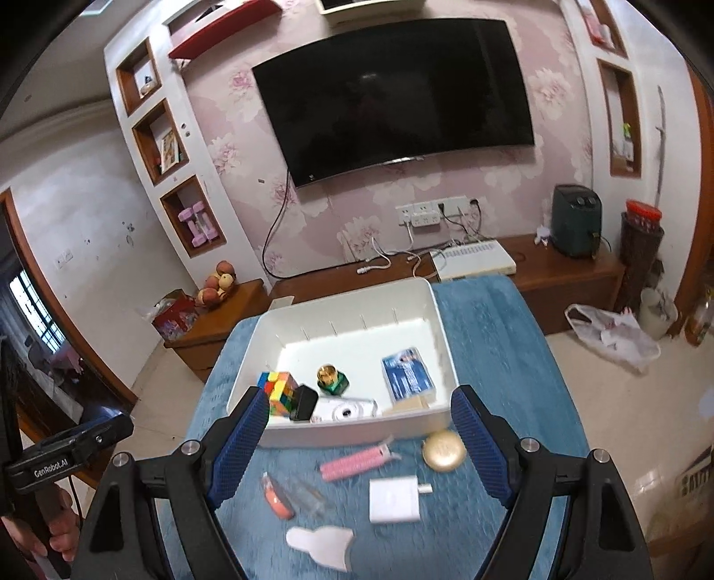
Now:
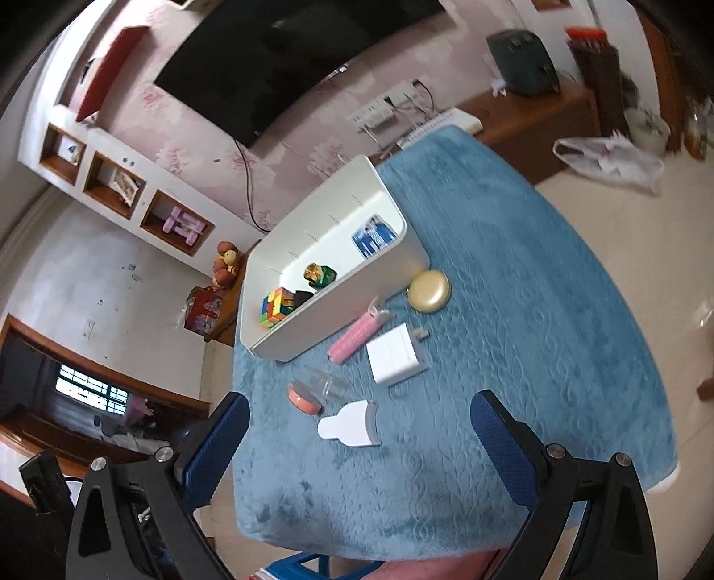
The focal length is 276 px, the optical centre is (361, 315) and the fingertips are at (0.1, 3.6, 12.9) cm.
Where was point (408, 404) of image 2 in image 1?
[391, 545]
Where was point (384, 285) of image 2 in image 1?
[403, 429]
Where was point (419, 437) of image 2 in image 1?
[393, 575]
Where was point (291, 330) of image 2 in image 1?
[291, 432]
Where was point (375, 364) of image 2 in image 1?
[374, 505]
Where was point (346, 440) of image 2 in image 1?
[316, 557]
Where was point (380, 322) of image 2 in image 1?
[385, 461]
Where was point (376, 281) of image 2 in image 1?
[403, 428]
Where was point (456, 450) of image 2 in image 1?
out of view
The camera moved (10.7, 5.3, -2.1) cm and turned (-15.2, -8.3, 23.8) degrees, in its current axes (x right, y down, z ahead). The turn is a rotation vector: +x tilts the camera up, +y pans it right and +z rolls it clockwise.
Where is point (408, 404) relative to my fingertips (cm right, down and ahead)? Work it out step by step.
Same point in image 1: (391, 545)
Lens distortion: too large to triangulate
Depth ~ 29.4 cm
Right of the camera ~ 5.2 cm
Down from the camera ~ 10.0 cm
Offset = (right, down, depth) - fingertips = (5.2, 10.0, 29.4) - (0.1, 3.6, 12.9) = (5.1, 6.4, 16.5) cm
Between the fingers? no
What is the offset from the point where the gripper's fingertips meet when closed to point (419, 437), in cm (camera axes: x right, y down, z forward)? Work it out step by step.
Same point in image 1: (393, 575)
Lens distortion: too large to triangulate
Depth ~ 26.9 cm
Right of the camera ~ 6.2 cm
Down from the camera ~ 13.0 cm
Offset = (right, down, depth) - fingertips = (6.2, 13.0, 26.9) - (0.1, 3.6, 12.9) = (6.1, 9.4, 14.0) cm
Between the fingers? no
